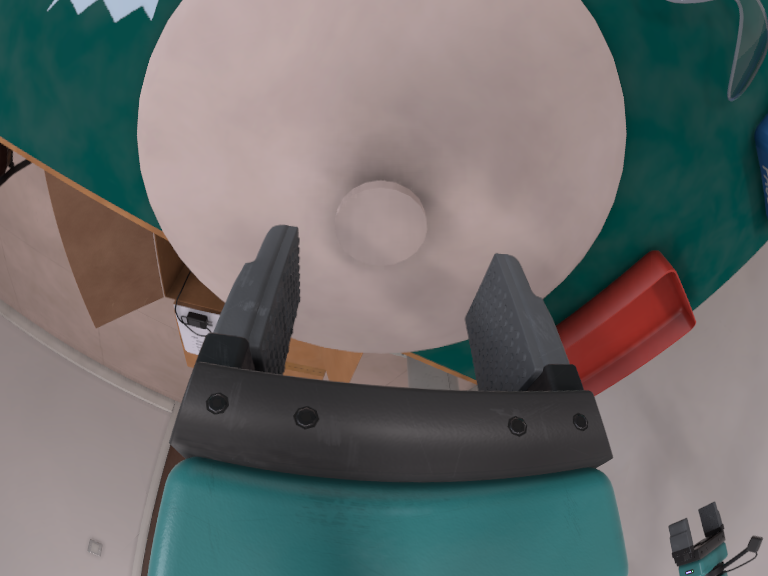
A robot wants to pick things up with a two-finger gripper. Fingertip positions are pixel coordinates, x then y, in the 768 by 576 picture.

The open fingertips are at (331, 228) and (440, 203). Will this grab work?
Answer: Yes

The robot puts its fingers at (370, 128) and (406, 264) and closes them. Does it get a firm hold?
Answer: Yes

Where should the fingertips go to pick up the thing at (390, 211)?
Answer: [[318, 205], [445, 205]]

